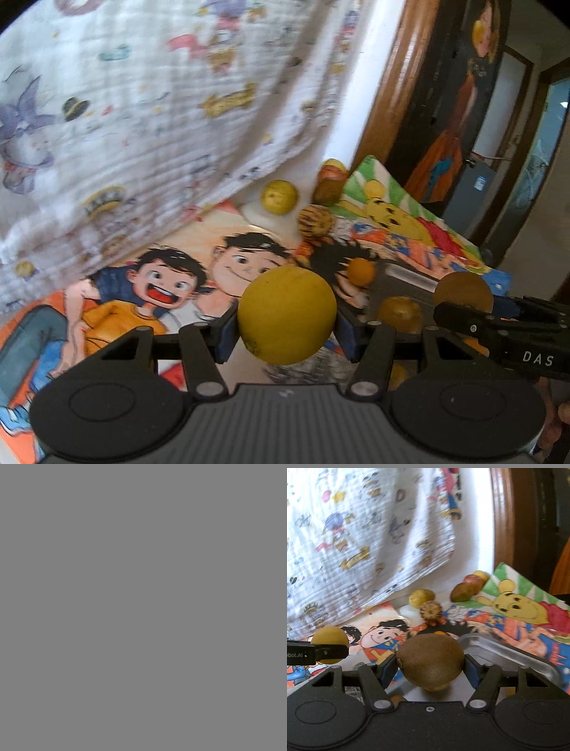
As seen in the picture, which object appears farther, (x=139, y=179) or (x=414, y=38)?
(x=414, y=38)

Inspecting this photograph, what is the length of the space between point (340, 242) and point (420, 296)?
14.5 cm

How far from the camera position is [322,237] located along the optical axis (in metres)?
0.395

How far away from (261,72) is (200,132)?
0.300 feet

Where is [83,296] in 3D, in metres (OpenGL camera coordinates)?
(-0.184, -0.044, -0.184)

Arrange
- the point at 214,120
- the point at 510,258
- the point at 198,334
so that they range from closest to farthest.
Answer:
the point at 198,334 → the point at 214,120 → the point at 510,258

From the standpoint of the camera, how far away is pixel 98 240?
168 mm

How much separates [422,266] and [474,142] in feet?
4.139

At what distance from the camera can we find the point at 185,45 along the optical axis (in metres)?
0.141

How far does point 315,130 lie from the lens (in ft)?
1.420

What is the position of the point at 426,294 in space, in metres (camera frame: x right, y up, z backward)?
(0.202, -0.068, -0.342)

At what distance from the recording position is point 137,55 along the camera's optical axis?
117mm

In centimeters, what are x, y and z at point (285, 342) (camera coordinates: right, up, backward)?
(-0.1, -4.4, -12.0)

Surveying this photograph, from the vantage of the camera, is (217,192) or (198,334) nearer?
(198,334)

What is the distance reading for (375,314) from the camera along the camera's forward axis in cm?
27.1

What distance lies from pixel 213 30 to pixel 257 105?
0.109 meters

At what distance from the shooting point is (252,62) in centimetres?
20.7

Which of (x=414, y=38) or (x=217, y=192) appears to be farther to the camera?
(x=414, y=38)

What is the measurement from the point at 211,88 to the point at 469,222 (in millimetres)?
2104

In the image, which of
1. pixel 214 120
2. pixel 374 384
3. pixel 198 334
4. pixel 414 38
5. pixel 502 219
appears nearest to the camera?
pixel 374 384

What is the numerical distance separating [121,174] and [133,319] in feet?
0.397

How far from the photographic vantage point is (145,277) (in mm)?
233

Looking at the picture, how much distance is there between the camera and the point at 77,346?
0.148m
